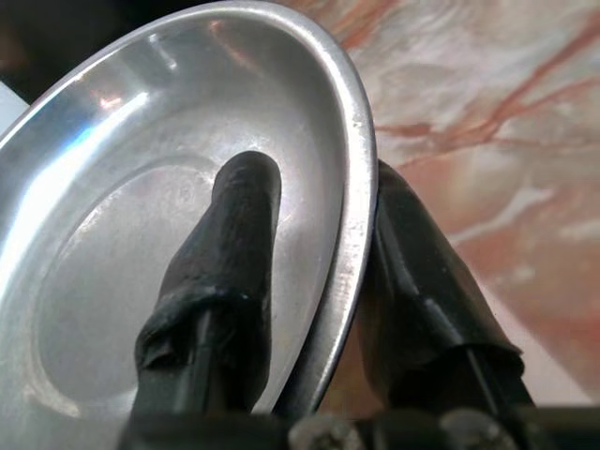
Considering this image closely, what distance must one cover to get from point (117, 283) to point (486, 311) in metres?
0.130

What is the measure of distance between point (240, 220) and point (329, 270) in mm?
18

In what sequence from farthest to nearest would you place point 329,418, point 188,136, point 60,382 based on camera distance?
point 188,136
point 60,382
point 329,418

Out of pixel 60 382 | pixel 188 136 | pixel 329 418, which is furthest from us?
pixel 188 136

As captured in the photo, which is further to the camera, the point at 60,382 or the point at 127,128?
the point at 127,128

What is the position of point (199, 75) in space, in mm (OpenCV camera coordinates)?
(-42, -61, 160)

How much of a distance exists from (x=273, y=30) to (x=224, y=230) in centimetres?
8.6

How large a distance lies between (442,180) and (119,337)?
0.162 metres

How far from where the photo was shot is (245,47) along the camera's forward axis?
0.139 metres

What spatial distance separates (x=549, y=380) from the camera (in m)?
0.119

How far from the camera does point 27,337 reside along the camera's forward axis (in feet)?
0.502

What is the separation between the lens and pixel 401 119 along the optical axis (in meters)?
0.250

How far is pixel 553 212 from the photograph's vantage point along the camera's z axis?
0.152m

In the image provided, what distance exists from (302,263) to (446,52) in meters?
0.239

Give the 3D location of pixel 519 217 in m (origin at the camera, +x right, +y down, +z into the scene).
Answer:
(0.092, -0.001, 0.159)

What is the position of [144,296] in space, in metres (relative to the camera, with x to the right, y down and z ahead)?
(-0.055, 0.027, 0.135)

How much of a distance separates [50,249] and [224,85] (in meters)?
0.113

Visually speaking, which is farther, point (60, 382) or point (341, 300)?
point (60, 382)

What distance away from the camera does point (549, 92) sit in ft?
0.647

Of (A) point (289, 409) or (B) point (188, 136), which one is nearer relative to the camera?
(A) point (289, 409)

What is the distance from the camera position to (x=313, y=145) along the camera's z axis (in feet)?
0.390

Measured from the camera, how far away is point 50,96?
0.596ft

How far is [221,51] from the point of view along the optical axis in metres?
0.148
